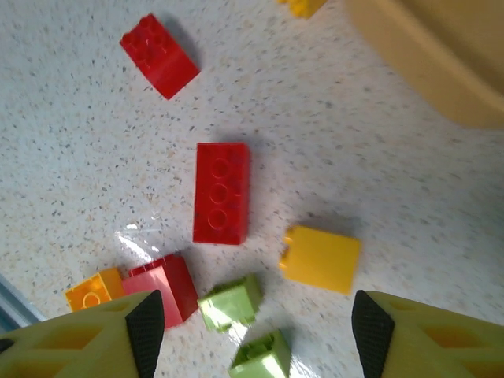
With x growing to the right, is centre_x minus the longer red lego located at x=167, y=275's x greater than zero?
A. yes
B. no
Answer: A. yes
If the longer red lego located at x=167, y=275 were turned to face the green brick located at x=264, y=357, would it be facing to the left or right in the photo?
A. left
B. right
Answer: B. right
